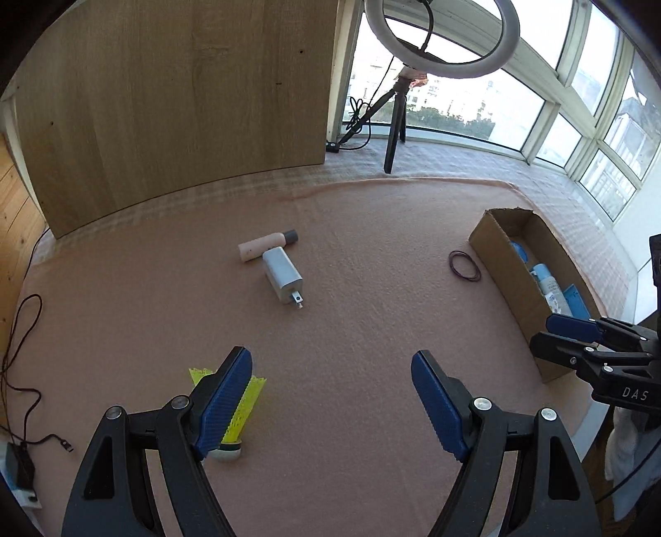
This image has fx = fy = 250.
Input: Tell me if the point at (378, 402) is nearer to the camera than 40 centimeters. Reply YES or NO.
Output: YES.
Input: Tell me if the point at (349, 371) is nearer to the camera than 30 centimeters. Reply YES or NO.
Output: YES.
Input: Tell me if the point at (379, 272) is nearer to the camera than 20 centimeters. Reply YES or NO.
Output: NO.
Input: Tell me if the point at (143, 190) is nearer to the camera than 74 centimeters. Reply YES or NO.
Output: YES.
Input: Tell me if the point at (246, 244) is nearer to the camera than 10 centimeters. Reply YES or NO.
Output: NO.
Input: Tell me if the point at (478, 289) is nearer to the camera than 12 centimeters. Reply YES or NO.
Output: NO.
